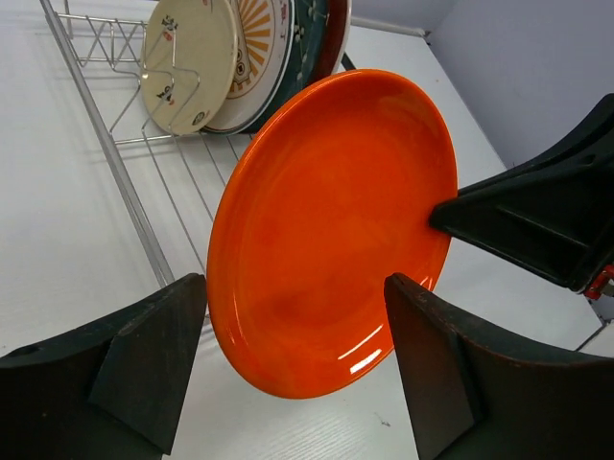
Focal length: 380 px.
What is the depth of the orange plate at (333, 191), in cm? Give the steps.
Real size ~ 13.7 cm
Opposite edges: (238, 371), (423, 93)
Apparent size = sqrt((423 - 238)**2 + (371 - 93)**2) = 334 px
Depth = focal length * real size / apparent size = 380 * 13.7 / 334 = 15.6 cm
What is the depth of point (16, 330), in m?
0.282
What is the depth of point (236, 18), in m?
0.364
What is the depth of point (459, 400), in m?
0.077
